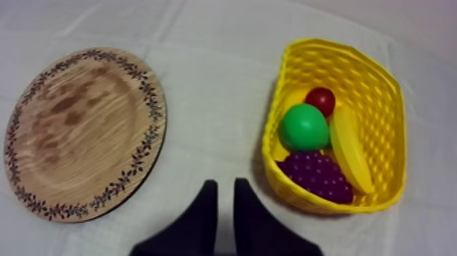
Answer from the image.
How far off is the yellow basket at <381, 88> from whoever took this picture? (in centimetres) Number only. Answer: 33.5
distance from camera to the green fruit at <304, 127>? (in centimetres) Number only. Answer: 32.5
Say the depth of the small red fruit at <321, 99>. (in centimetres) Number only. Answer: 35.8
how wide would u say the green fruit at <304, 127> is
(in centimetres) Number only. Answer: 6.3
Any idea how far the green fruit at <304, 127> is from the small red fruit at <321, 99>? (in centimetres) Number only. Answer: 6.2
